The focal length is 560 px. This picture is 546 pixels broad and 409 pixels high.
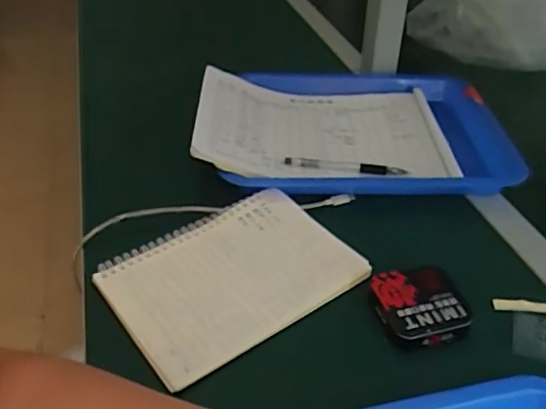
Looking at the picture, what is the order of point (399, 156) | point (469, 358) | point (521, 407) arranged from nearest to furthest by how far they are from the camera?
point (521, 407) < point (469, 358) < point (399, 156)

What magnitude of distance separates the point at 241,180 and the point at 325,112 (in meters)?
0.19

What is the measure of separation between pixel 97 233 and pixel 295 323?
20.5 cm

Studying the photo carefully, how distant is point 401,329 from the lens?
1.424 ft

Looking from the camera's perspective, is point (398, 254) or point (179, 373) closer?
point (179, 373)

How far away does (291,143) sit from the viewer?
63.0 cm

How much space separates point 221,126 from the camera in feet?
1.98

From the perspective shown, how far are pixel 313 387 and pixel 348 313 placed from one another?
0.234ft

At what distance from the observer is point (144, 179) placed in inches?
23.44

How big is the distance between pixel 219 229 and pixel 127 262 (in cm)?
9.1

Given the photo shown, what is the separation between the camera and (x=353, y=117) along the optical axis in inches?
26.54

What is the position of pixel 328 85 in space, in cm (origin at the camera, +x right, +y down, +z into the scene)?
(7.3, -15.6, 73.2)

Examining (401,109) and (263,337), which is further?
(401,109)

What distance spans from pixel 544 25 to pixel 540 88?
0.11 metres

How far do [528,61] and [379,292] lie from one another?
579 mm

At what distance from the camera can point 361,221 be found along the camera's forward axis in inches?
22.35

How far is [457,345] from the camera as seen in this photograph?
0.45 m

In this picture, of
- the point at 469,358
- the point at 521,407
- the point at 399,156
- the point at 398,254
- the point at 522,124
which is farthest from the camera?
the point at 522,124

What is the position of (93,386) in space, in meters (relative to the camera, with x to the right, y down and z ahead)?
(-0.109, 0.110, 0.342)

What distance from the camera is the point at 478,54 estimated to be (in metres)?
0.89

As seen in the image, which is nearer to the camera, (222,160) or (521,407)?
(521,407)

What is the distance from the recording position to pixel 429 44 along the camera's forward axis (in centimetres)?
92.1

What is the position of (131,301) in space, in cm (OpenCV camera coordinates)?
(-11.6, 7.9, 46.2)
